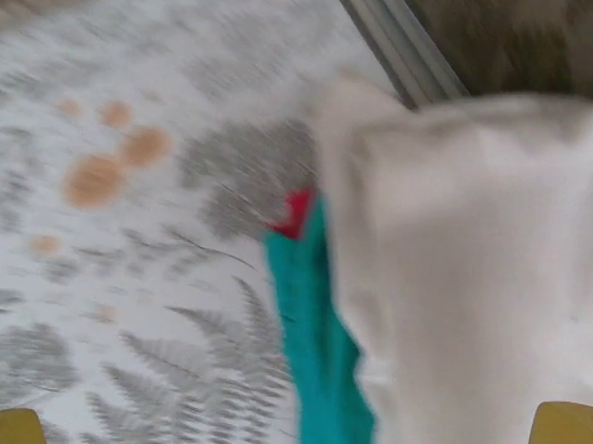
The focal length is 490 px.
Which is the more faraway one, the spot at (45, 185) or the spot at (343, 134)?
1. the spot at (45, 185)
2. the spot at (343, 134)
1
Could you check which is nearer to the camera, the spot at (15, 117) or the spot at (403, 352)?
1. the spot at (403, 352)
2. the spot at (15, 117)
1
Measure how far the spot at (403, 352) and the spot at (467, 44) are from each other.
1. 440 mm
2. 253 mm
2
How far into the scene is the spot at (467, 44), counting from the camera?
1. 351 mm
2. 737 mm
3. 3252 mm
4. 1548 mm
1
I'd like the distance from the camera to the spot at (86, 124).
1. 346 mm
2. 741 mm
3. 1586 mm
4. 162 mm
1
